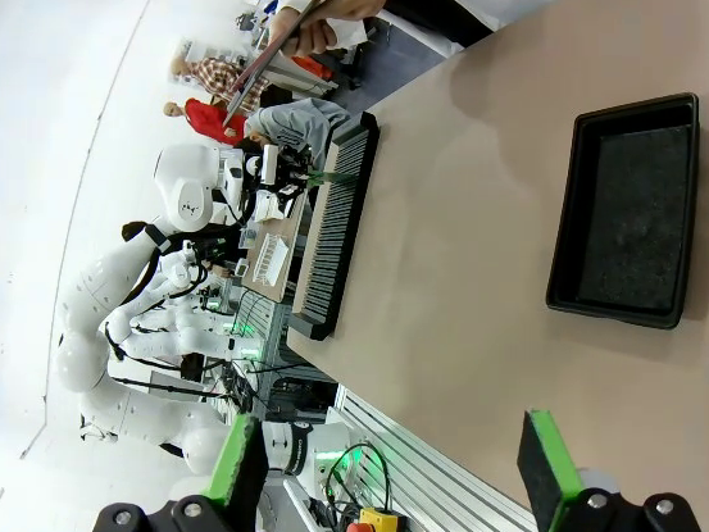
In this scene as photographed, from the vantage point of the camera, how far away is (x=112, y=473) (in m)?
3.990

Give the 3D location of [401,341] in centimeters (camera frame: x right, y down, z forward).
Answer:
(7.0, 11.2, 67.3)

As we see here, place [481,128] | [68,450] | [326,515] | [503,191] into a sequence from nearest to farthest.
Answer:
[503,191]
[481,128]
[326,515]
[68,450]

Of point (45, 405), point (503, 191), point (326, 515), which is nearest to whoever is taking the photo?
point (503, 191)

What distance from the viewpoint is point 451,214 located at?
0.622 meters

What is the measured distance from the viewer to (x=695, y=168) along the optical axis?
274 mm

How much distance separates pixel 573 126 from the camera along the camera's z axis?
15.76 inches

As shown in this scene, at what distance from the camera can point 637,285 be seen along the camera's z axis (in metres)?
0.318

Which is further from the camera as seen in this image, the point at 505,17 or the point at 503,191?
the point at 505,17

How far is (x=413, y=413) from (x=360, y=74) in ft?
13.738

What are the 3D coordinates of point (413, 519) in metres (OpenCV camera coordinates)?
(0.107, 0.475, 0.769)

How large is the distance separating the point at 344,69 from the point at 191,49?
7.184 ft

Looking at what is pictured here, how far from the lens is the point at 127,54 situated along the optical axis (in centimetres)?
471.4

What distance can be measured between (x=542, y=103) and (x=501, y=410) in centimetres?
35.4

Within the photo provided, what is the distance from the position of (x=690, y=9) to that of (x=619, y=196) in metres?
0.209

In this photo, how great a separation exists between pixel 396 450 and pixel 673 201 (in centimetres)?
74.6

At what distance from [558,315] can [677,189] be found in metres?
0.167

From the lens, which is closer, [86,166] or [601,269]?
[601,269]

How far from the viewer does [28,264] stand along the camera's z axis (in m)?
4.474

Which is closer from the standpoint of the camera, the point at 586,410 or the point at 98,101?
the point at 586,410

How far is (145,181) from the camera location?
16.610ft

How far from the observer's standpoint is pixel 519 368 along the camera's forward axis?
43.8 centimetres

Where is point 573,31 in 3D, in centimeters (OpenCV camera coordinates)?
(25.6, -28.4, 45.6)
